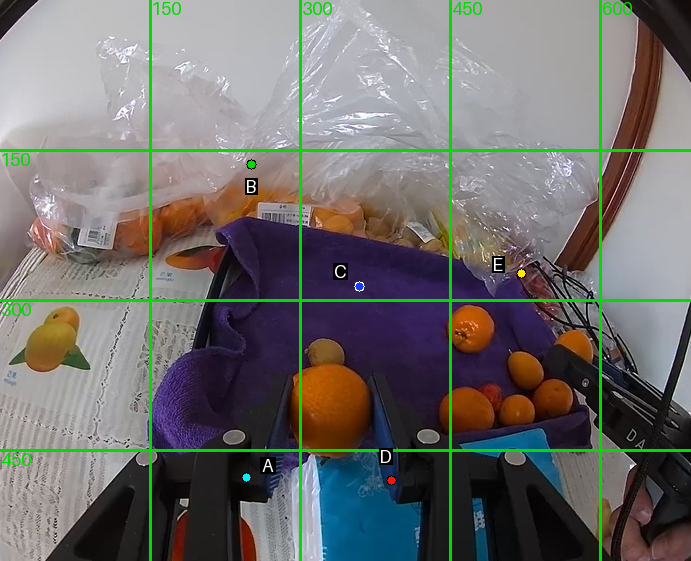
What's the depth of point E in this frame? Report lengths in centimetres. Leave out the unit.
36
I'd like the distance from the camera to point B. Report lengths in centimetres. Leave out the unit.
18
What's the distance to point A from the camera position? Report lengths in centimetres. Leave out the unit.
6
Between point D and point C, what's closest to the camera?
point D
